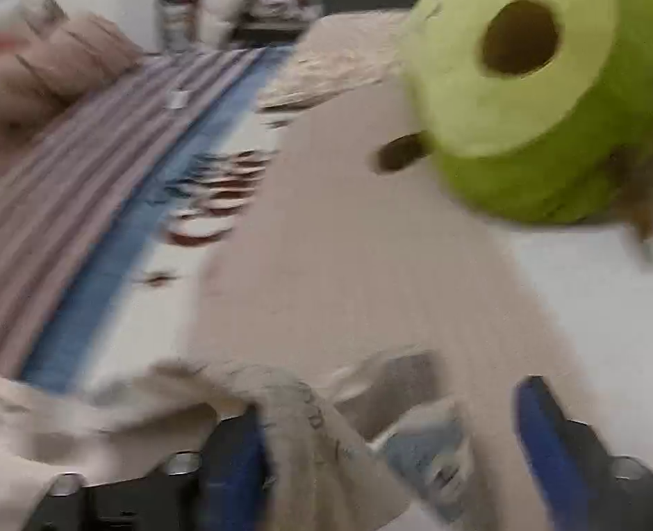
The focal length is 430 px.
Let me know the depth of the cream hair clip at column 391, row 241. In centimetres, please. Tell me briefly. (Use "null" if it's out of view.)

null

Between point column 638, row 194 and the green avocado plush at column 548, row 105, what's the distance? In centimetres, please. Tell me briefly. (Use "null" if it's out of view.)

roughly 10.0cm

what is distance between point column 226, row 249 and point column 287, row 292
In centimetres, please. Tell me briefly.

It comes to 11.1cm.

